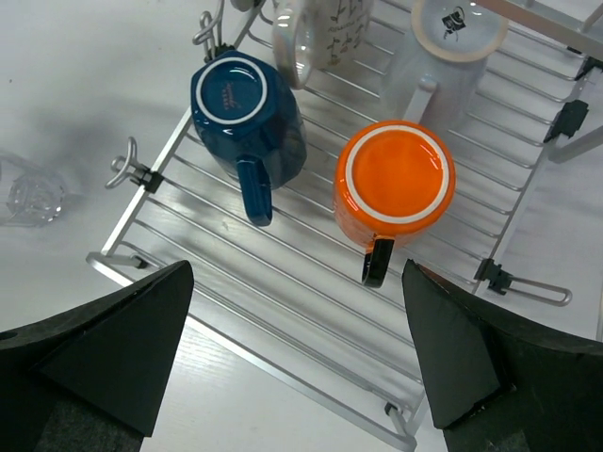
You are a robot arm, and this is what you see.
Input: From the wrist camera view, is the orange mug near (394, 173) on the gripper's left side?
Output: no
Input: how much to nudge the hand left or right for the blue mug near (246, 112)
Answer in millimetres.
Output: left by 36
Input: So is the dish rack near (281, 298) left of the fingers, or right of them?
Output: left
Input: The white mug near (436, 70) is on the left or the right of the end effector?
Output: right
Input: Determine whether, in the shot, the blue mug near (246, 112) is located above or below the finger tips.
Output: above
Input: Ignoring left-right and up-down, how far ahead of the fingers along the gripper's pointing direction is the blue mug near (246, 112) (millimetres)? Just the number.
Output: 125
